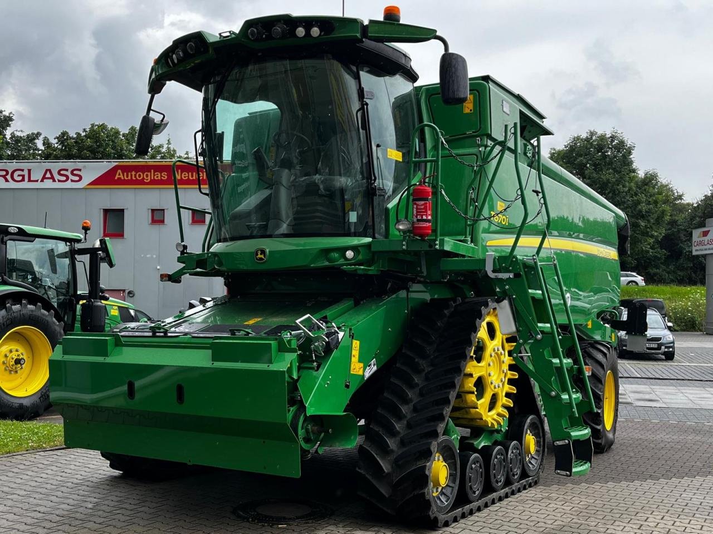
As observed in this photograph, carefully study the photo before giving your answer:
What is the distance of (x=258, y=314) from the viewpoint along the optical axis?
6480 mm

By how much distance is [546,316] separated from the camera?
705 centimetres

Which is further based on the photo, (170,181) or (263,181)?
(170,181)

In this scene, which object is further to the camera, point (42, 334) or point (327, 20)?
point (42, 334)

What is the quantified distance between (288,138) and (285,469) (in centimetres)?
266

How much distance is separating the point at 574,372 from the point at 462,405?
5.66 ft

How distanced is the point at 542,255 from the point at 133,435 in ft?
15.5

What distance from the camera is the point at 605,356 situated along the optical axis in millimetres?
9953

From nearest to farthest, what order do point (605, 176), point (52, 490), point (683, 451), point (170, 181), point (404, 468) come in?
1. point (404, 468)
2. point (52, 490)
3. point (683, 451)
4. point (170, 181)
5. point (605, 176)

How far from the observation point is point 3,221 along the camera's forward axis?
24.1 meters

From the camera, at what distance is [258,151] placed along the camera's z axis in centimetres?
649

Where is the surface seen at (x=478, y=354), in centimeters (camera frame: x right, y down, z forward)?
(103, 74, 655)

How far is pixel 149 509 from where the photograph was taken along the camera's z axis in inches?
248

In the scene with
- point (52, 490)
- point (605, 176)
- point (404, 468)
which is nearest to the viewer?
point (404, 468)

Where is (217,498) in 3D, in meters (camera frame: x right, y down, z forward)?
(-1.19, 1.99, 6.67)

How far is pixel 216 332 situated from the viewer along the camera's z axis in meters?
6.04

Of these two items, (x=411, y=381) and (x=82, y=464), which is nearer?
(x=411, y=381)

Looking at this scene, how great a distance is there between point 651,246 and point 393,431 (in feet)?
184

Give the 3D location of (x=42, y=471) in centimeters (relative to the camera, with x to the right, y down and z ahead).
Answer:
(-314, 205, 777)

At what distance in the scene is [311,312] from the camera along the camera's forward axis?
20.6 feet

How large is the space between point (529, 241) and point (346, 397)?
3380 millimetres

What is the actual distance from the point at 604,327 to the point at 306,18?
22.1ft

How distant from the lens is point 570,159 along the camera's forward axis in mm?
57562
